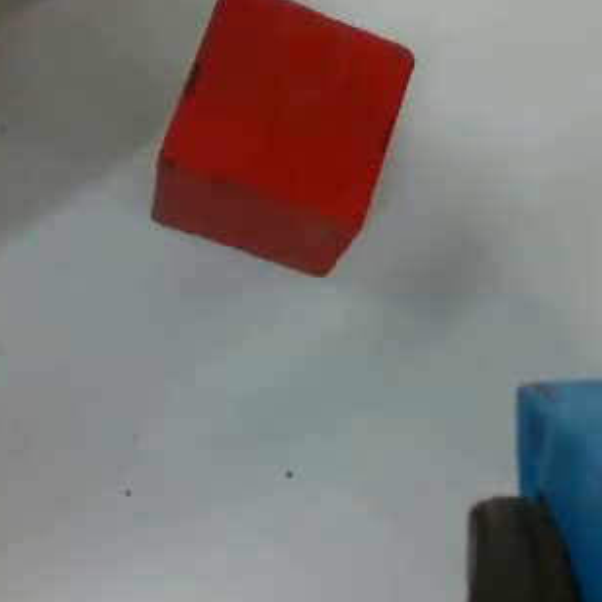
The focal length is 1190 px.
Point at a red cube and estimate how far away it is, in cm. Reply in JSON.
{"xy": [294, 94], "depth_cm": 28.0}
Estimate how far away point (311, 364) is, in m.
0.317
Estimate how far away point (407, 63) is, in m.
0.290
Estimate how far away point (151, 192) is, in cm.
31.9
